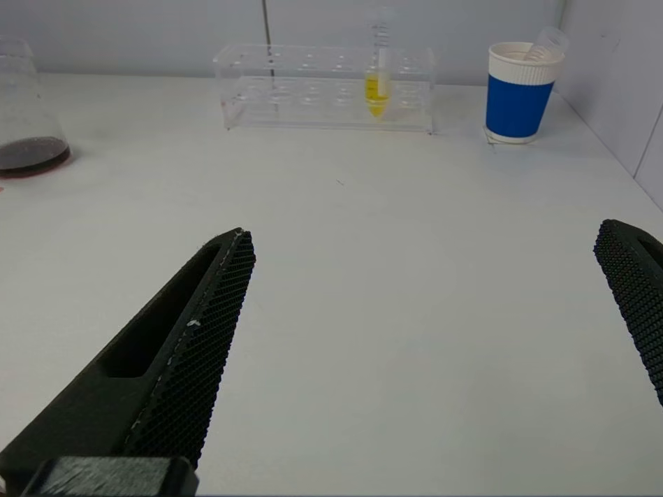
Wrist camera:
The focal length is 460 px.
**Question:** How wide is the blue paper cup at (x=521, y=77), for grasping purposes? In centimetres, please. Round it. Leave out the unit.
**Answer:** 6

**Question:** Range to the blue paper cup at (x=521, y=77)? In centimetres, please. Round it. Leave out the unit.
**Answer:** 45

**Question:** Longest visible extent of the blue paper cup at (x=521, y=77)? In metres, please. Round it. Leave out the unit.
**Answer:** 0.11

